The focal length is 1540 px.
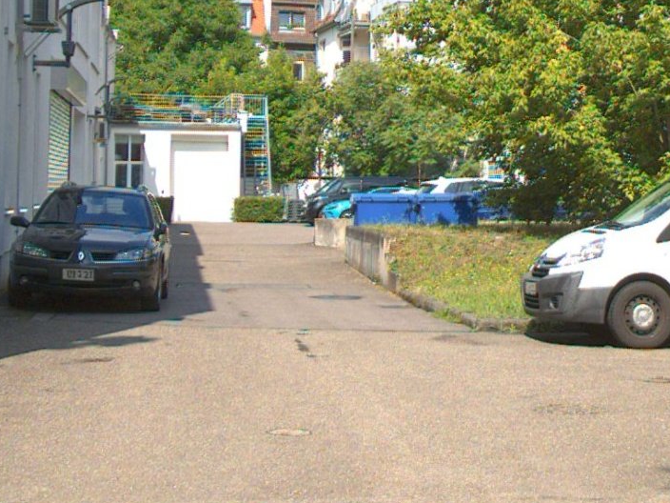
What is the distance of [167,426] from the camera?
943 centimetres

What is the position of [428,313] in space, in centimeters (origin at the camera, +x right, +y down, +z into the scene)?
(119, 74, 1935)

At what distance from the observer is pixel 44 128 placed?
28.6 meters

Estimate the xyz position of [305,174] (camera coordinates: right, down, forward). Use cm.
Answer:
(-146, -372, 7808)

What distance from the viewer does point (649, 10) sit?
2233 centimetres

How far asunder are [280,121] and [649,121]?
5451 centimetres

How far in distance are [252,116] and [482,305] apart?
60.3 meters

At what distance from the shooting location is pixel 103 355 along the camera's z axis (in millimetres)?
13807

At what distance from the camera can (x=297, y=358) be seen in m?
13.6

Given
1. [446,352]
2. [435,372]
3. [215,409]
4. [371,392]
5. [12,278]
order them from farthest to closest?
[12,278] > [446,352] > [435,372] > [371,392] > [215,409]

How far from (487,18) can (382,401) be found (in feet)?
62.0

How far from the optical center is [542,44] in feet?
78.0

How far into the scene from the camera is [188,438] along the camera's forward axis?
8891 millimetres

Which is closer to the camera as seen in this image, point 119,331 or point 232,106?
point 119,331

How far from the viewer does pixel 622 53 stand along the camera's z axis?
23.2 metres

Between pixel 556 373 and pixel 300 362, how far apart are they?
7.45 feet

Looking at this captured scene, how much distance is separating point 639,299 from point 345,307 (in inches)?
234

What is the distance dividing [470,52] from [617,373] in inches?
596

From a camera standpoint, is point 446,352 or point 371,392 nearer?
point 371,392

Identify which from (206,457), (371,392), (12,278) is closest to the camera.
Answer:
(206,457)

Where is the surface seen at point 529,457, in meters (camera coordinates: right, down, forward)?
(1.04, 1.04, 8.22)

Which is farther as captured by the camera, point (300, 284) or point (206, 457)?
point (300, 284)

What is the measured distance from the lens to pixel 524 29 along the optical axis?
76.3ft
